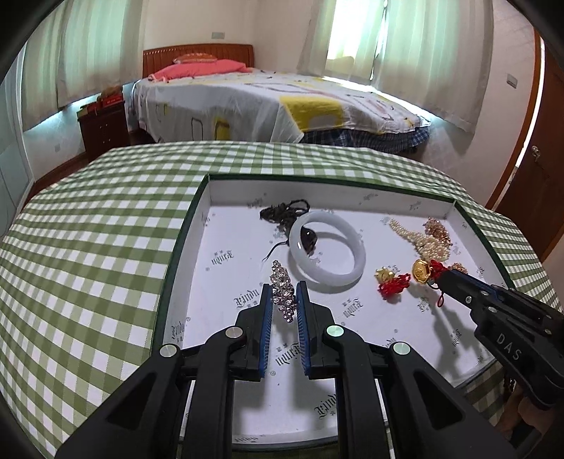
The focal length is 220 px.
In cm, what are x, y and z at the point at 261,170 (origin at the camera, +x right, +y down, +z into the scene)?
(-3.2, -8.9, 28.2)

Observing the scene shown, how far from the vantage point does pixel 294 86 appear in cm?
67.2

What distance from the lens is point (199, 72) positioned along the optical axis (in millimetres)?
1343

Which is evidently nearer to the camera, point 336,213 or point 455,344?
point 455,344

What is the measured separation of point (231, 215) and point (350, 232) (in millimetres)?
114

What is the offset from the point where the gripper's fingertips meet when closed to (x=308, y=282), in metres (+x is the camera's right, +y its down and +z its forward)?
(0.018, 0.001, 0.031)

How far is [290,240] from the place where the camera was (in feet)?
0.537

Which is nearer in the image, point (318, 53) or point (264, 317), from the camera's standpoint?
point (264, 317)

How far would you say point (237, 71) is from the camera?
159.3 centimetres

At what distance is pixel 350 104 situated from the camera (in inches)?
21.76

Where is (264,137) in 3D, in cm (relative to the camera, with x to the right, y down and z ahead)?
(-4.6, -22.5, 45.4)

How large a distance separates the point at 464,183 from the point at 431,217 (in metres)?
1.550

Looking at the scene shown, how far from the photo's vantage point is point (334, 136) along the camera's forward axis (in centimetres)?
55.1

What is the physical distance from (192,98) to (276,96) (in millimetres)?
418

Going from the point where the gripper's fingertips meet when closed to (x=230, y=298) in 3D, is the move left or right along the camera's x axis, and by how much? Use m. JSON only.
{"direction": "left", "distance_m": 0.038}

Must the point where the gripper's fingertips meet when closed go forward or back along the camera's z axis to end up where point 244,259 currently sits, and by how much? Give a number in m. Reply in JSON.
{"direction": "forward", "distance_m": 0.040}

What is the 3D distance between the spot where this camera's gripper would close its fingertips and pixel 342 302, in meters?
0.051

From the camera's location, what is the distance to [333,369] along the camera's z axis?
63mm

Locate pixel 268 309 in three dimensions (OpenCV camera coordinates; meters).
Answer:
(-0.007, 0.033, 0.093)

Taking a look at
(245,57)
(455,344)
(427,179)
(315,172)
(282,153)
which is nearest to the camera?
(455,344)

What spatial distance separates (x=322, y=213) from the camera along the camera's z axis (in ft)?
0.616

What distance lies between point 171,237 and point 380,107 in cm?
115.6

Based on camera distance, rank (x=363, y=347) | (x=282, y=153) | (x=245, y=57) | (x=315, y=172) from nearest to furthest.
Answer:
(x=363, y=347) < (x=315, y=172) < (x=282, y=153) < (x=245, y=57)

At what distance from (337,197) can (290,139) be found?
0.265 meters

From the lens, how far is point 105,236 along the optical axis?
0.552 ft

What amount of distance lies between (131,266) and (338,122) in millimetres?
579

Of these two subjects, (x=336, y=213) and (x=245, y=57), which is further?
(x=245, y=57)
